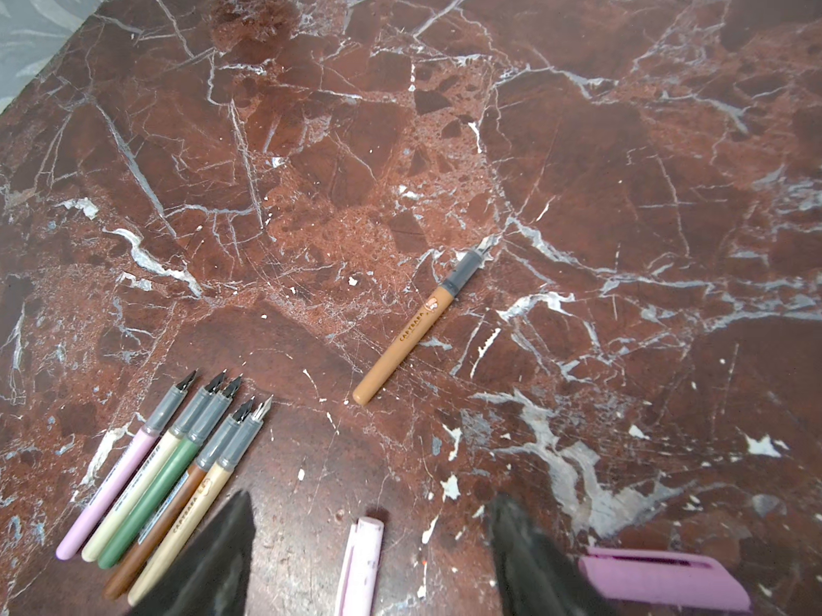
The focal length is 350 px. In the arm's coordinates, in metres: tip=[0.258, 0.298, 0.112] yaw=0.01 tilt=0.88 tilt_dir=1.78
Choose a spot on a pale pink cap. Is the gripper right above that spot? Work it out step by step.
Pale pink cap: pixel (361, 565)
Going straight down, the gripper lands at: (408, 484)
Error right in the image ~ -0.022 m
Error up in the image ~ -0.033 m
Image right, in the arm's axes = (cos(yaw), sin(yaw)) = (cos(0.01), sin(0.01)) = (1.000, 0.010)
Image up, in the arm's axes = (-sin(yaw), cos(yaw)) = (-0.010, 1.000)
Move = error right * image right + error up * image up = -0.022 * (1.000, 0.010) + (-0.033) * (-0.010, 1.000) = (-0.022, -0.033) m
New position = tip + move = (0.258, 0.298) + (-0.022, -0.033) = (0.236, 0.265) m
Length of the move = sqrt((-0.022)**2 + (-0.033)**2) = 0.040 m
Lined up (within 0.02 m)? 0.040 >= 0.02, so no
